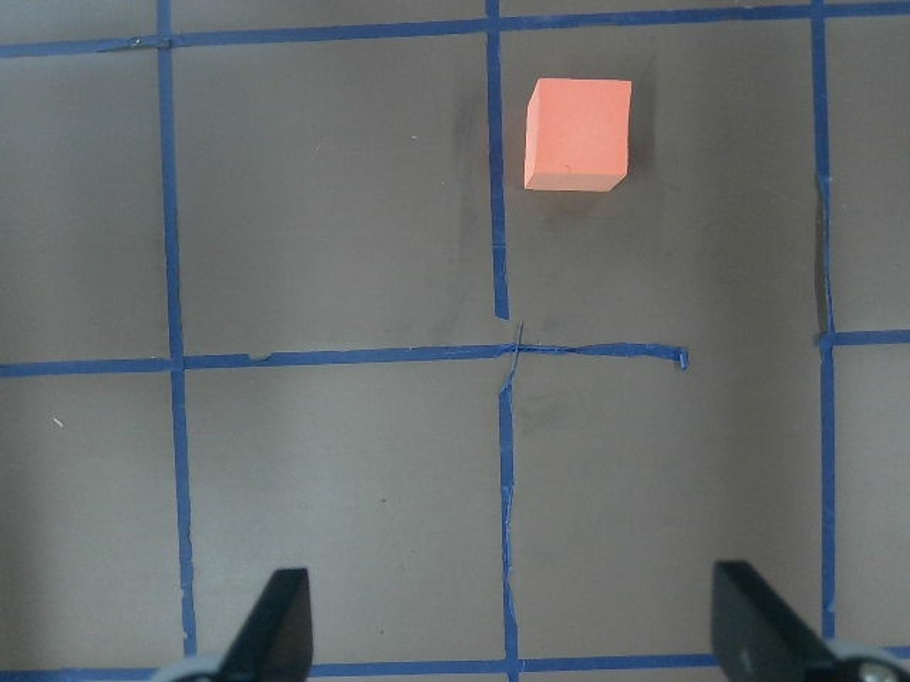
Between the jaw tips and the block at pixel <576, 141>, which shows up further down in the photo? The jaw tips.
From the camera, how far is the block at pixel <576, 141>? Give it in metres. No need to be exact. ~0.42 m.
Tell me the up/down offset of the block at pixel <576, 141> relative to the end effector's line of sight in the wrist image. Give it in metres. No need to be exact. 0.16 m up.
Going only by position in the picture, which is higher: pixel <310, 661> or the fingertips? The fingertips.
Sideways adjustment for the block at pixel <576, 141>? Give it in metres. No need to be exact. 0.06 m to the right.
